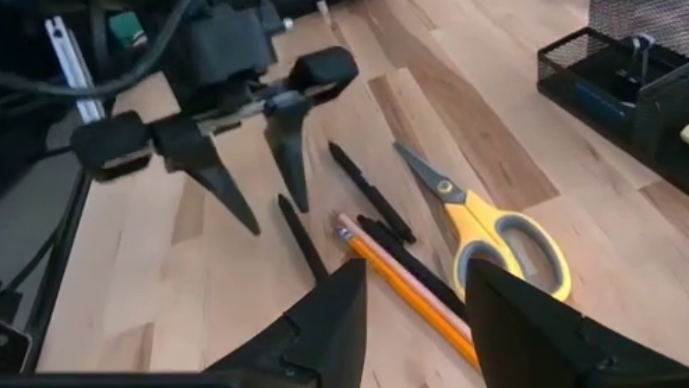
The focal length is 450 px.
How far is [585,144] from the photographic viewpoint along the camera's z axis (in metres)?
0.322

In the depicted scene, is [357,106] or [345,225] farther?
[357,106]

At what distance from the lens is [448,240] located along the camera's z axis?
304 millimetres

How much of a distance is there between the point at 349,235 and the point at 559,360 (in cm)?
26.8

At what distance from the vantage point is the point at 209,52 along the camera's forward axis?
0.249m

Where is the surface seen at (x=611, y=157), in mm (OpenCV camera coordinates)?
(190, -26, 308)

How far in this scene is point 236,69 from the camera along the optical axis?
255 millimetres

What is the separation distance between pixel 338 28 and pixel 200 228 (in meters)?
0.329

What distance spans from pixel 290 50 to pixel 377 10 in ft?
0.402

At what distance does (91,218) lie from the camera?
449mm

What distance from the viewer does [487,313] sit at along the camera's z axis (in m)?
0.088

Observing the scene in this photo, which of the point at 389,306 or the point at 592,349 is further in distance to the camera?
the point at 389,306

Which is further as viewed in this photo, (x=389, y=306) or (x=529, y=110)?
(x=529, y=110)

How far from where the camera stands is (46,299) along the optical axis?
0.387m

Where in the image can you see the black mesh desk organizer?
(686, 78)

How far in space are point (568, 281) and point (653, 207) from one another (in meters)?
0.082

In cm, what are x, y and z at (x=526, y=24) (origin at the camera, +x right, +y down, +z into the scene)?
(18.9, -17.6, 45.9)

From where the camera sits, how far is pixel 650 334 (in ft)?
0.735
